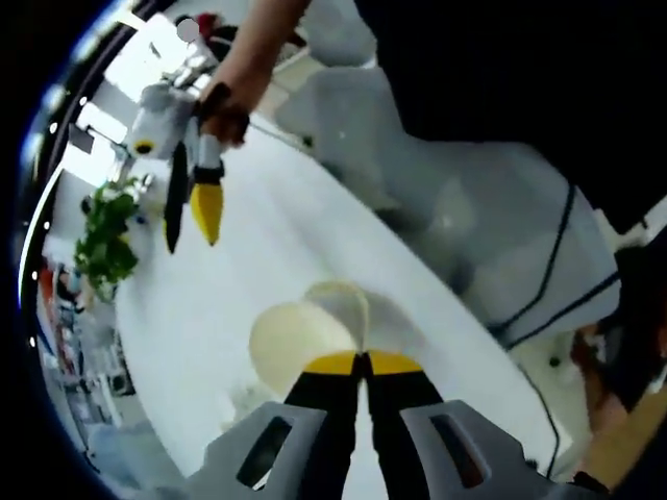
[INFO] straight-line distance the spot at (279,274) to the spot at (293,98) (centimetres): 111.1
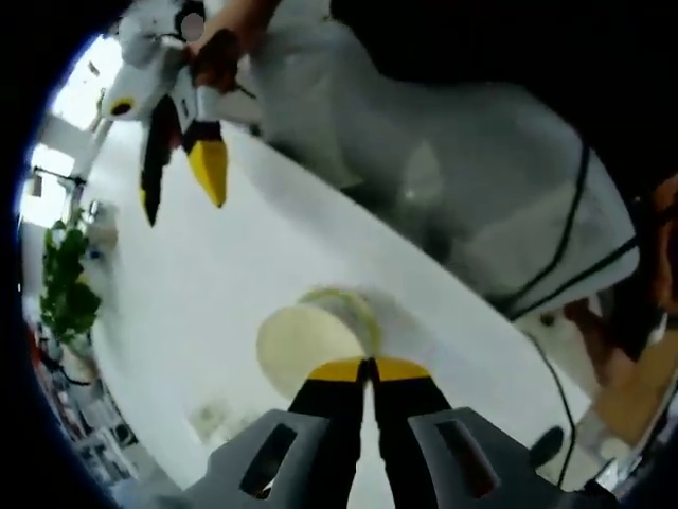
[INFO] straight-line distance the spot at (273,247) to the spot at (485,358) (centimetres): 28.9
